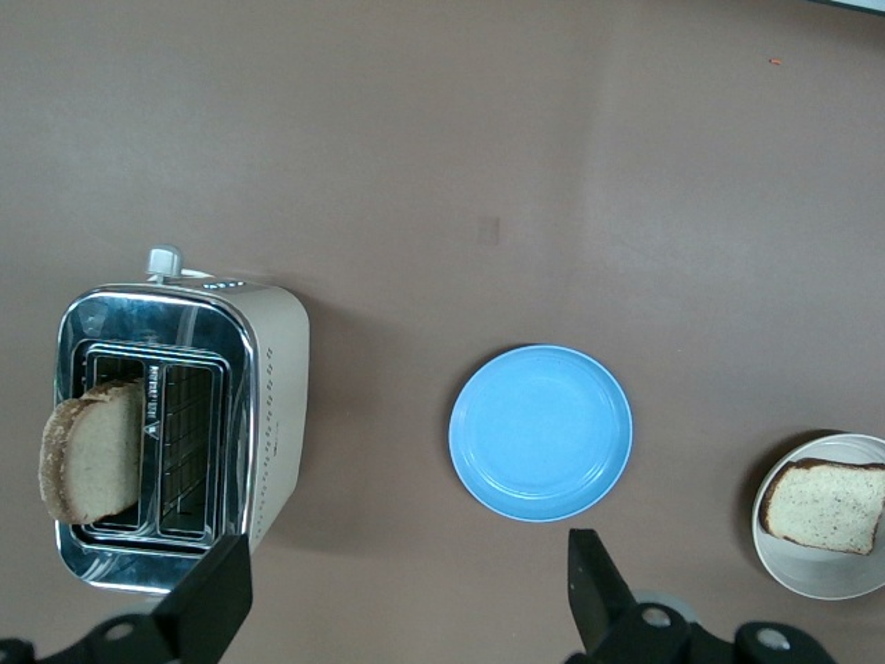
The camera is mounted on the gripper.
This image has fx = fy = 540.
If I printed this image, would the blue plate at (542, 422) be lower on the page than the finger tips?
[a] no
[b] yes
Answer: a
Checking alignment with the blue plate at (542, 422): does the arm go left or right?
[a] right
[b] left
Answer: a
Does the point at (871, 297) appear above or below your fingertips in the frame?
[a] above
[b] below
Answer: a
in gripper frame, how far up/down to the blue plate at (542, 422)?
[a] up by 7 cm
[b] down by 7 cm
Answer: b
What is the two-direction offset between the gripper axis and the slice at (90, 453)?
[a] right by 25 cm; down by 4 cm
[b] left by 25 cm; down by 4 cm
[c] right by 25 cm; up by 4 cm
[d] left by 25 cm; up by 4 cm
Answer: b
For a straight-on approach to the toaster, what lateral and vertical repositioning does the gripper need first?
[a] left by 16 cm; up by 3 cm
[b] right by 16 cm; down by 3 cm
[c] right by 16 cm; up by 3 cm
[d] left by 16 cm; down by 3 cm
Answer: a
